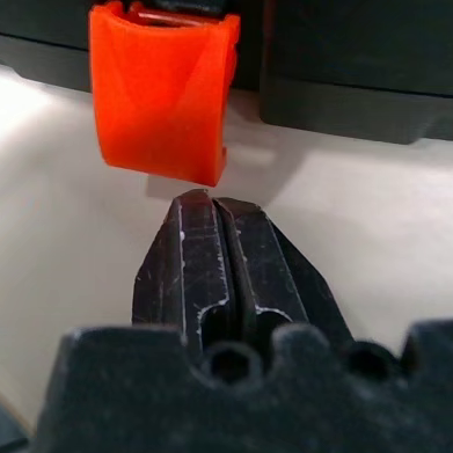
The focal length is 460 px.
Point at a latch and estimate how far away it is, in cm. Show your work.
Pixel: (161, 88)
Edges: (146, 173), (166, 12)
Apparent size = sqrt((166 - 146)**2 + (173 - 12)**2) = 162 px
Real size ~ 3.1 cm
Distance from the camera = focal length * real size / apparent size = 460 * 3.1 / 162 = 8.8 cm
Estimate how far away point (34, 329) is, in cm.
10.7
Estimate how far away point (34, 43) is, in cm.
10.8
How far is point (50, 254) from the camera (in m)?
0.115
